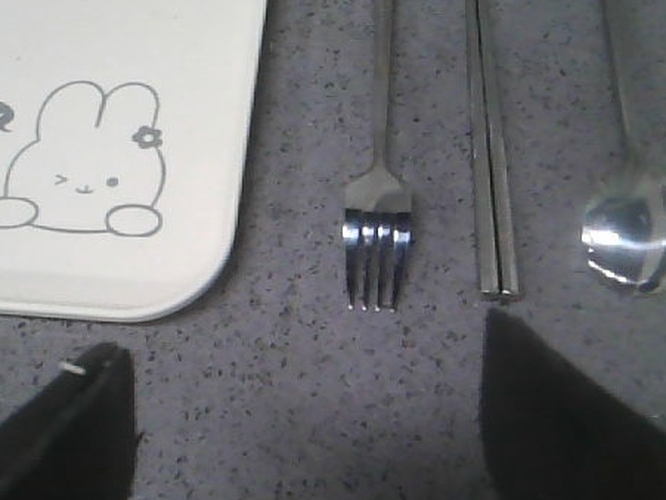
**Question:** Give me the range from the camera to point [569, 68]. Report lengths in centimeters. Round it.
**Answer:** Around 30 cm.

**Question:** If I'm looking through this camera, how far away is point [551, 295], in centimeters? Round it.
**Answer:** Around 26 cm.

**Question:** Check which of point [403, 207] and point [551, 432] is farther from the camera.
**Answer:** Point [403, 207].

